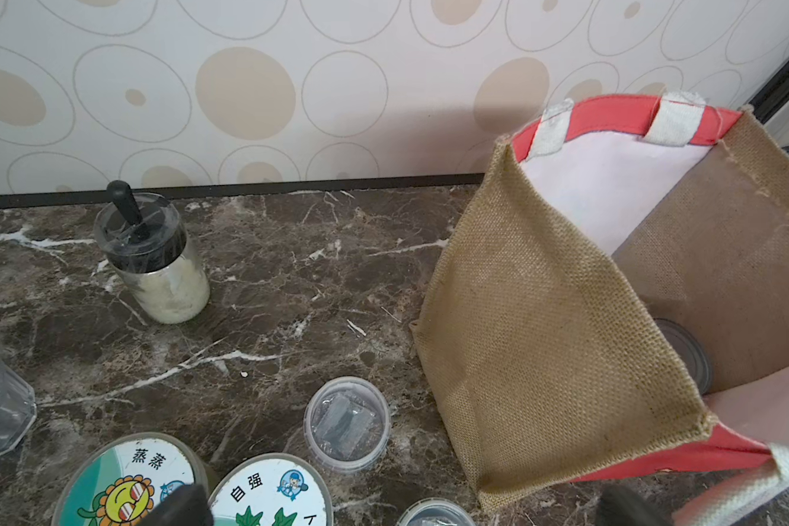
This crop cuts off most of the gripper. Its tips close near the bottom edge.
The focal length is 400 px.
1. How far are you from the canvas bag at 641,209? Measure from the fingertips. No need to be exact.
41 cm.
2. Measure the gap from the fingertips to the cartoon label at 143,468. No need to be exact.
24 cm.
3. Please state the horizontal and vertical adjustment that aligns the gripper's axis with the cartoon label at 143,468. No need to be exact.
17 cm left / 13 cm down.
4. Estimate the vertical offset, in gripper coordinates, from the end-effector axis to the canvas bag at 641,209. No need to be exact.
3 cm down.
